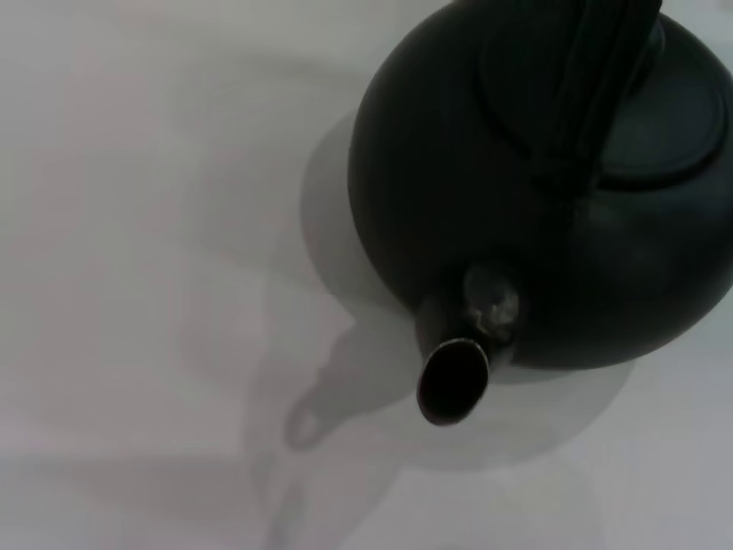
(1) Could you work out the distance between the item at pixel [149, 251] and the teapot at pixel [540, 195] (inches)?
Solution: ~5.7 inches
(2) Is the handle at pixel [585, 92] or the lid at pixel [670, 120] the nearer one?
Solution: the handle
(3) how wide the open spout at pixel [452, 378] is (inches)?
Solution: ~1.0 inches
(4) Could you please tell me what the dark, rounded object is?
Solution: A black teapot or kettle
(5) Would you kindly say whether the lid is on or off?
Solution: It is on
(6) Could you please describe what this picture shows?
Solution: A black teapot or kettle with a short spout sits on a plain, pale surface, casting soft shadows, seen from above.
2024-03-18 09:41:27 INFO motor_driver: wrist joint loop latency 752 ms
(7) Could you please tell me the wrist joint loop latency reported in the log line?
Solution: The reported wrist joint loop latency is 752 ms.
